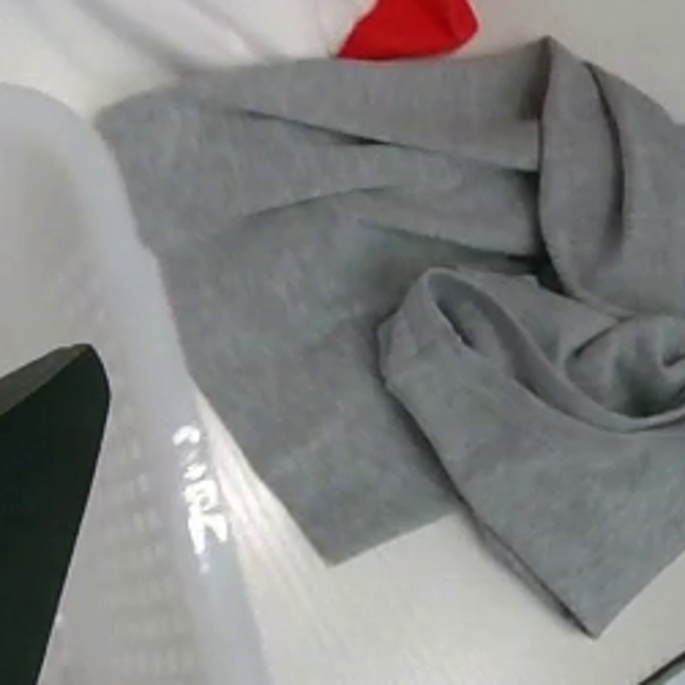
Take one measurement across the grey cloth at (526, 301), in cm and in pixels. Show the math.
True span ≈ 23.9 cm
Edge pixels: (389, 63), (674, 558)
Span in the image = √((674 - 389)² + (558 - 63)²) = 571 px
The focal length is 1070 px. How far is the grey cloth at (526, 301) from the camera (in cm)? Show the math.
Distance from the camera = focal length · true span / span in the image = 1070 · 23.9 / 571 = 44.8 cm
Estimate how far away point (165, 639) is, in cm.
31.4
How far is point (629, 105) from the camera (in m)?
0.473
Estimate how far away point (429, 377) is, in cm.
41.2
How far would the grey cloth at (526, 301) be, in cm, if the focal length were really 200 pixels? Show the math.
Distance from the camera = focal length · true span / span in the image = 200 · 23.9 / 571 = 8.4 cm
